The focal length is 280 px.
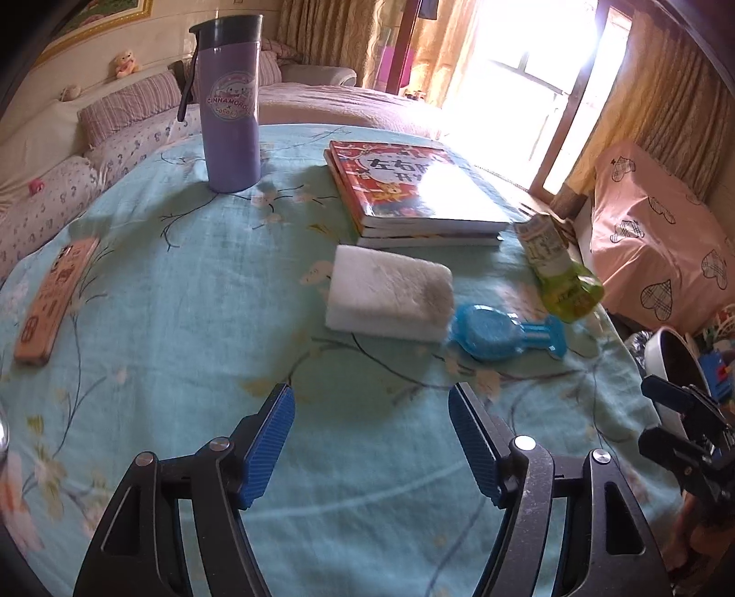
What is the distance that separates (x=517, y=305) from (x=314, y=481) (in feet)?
0.645

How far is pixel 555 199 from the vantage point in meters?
1.646

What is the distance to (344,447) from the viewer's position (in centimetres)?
13.1

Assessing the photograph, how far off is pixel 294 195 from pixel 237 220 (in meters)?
0.063

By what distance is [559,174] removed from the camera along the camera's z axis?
63.71 inches

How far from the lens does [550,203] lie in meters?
1.716

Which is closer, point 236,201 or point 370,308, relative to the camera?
point 370,308

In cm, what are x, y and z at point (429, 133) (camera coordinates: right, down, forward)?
(31.3, -100.1, 132.0)

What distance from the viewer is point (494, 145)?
7.260ft

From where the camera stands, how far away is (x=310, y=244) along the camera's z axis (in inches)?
8.39

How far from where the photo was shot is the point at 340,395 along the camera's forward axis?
0.147m

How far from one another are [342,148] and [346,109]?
3.339ft

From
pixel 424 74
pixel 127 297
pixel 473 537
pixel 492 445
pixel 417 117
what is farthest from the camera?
pixel 424 74

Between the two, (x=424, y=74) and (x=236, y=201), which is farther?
(x=424, y=74)

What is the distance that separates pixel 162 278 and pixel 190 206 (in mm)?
98

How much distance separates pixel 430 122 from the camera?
1.289 metres

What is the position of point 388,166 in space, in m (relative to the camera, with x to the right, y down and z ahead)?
(0.017, -0.153, 0.263)
